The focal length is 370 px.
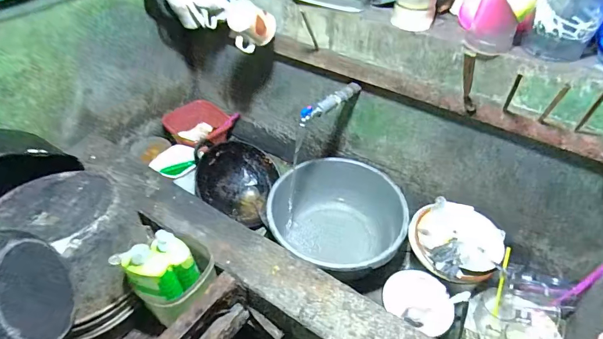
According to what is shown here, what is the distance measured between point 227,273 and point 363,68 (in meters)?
0.61

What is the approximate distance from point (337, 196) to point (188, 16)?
69.1 cm

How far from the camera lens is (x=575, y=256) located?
939 millimetres

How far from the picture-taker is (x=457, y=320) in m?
0.85

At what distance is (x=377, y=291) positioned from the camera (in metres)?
0.92

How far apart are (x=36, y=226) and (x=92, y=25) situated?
61.7 centimetres

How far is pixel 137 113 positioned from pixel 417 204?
100.8 cm

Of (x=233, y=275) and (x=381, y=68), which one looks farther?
(x=381, y=68)

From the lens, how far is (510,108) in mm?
779

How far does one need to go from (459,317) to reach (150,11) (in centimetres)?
123.4

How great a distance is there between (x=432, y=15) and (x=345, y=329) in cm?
70.7

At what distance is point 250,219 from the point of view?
4.062ft

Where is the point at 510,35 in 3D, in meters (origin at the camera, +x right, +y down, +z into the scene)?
(0.426, -0.273, 0.747)

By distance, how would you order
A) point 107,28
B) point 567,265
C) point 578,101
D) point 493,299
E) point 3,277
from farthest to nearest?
point 107,28, point 567,265, point 493,299, point 578,101, point 3,277

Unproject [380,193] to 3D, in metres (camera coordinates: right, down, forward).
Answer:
(0.249, 0.076, 1.148)

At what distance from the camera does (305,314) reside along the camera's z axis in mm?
760

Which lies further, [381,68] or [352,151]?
[352,151]

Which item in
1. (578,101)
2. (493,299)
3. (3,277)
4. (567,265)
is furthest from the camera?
(567,265)

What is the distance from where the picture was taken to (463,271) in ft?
2.90

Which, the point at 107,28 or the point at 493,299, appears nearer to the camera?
the point at 493,299

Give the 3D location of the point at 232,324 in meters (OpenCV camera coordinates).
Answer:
(-0.161, 0.359, 0.848)

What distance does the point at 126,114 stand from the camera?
1.27 m

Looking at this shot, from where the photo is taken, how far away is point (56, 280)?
0.62 m
